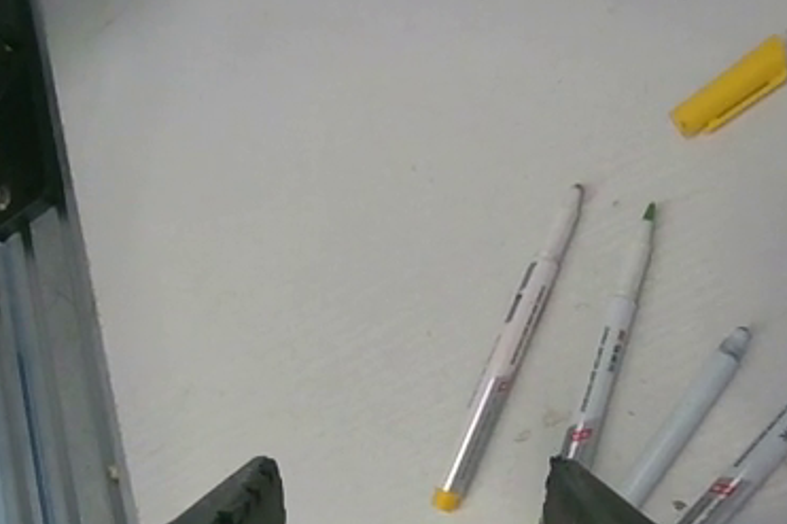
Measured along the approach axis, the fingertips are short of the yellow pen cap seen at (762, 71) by 174 millimeters.
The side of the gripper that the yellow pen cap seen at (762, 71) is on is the right.
